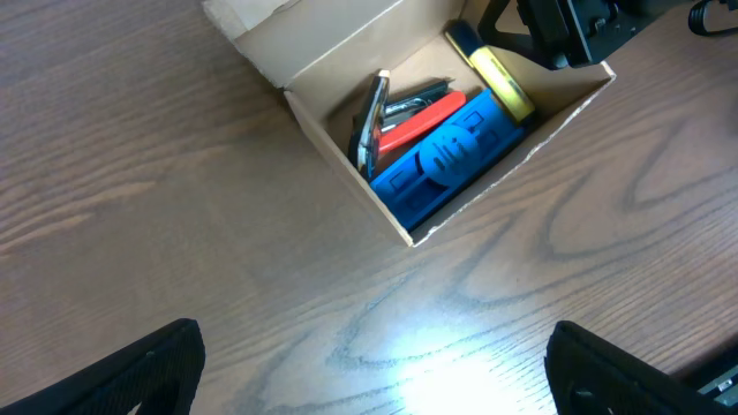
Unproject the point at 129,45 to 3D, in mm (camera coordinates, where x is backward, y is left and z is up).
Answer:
(-350, 229, 154)

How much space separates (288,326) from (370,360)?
0.257 feet

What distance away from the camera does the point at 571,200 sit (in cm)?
35.4

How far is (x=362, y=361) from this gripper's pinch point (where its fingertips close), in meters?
0.257

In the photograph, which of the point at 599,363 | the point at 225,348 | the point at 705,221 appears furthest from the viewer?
the point at 705,221

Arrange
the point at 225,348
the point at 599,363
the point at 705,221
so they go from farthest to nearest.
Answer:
the point at 705,221, the point at 225,348, the point at 599,363

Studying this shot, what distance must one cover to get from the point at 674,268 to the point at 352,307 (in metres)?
0.307

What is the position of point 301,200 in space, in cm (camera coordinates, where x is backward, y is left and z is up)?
(-34.3, 6.4, 0.8)

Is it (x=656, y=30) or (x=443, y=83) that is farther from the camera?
(x=656, y=30)

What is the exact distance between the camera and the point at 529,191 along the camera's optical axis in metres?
0.353

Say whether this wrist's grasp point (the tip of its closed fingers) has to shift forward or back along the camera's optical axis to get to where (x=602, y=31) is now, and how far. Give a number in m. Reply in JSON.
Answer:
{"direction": "forward", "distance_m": 0.090}

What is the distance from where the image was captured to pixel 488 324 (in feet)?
1.113

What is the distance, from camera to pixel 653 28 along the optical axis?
1.229 feet

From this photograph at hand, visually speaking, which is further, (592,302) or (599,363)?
(592,302)

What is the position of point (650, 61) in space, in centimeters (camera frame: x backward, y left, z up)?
(-37.1, -27.9, 14.7)

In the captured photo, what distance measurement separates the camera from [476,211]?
349 mm

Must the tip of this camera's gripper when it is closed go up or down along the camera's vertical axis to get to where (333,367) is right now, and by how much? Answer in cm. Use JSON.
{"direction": "down", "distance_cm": 10.6}

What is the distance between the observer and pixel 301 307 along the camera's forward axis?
334mm

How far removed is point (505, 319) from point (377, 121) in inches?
8.32

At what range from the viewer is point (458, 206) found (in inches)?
10.32

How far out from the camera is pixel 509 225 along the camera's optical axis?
1.144 feet

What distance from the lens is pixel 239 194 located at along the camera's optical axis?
0.341 m

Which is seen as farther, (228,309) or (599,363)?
(228,309)

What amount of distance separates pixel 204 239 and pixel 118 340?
114mm

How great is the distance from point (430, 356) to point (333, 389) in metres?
0.090

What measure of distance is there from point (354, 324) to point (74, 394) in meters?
0.287

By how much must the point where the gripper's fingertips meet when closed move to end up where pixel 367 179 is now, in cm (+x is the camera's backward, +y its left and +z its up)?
(-21.1, 0.3, 5.8)
